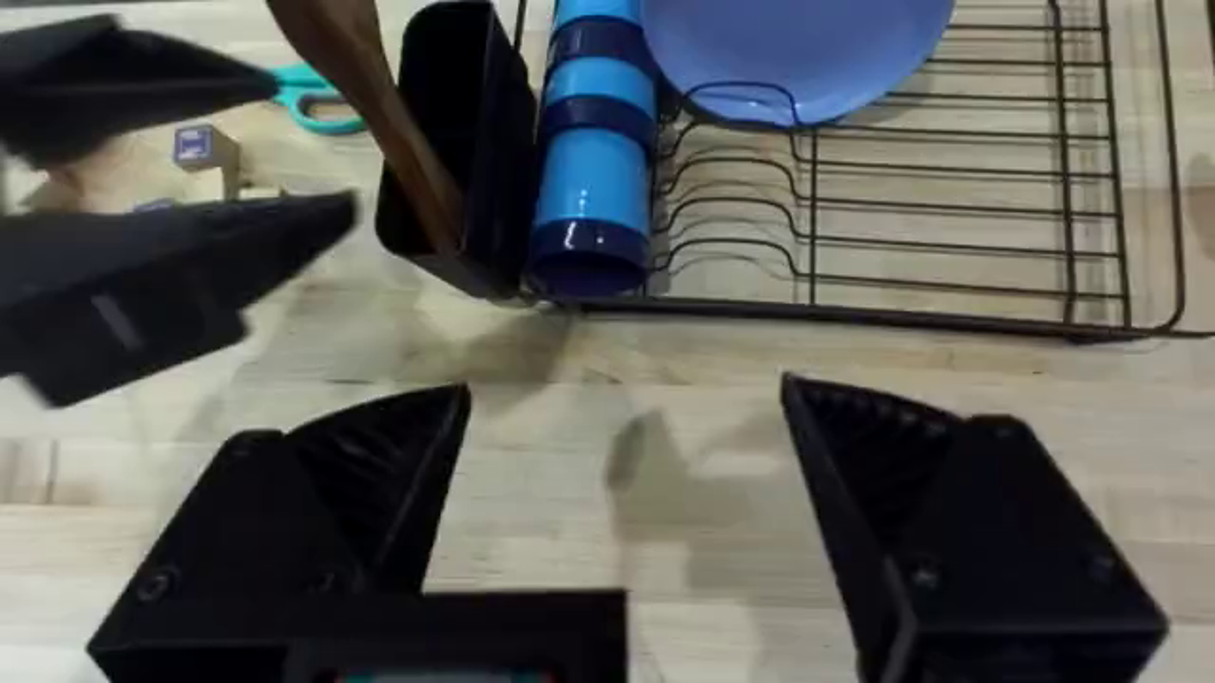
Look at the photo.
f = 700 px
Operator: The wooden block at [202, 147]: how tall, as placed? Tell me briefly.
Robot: Its top is 1.3 inches up.
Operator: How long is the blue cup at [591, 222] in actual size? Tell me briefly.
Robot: Looks like 3.9 inches.
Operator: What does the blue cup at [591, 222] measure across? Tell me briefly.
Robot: About 2.6 inches, judging by the image.
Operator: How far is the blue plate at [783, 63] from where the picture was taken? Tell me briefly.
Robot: I'd say 17.5 inches.
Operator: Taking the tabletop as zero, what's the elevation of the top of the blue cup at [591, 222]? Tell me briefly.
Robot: It reaches 3.6 inches.
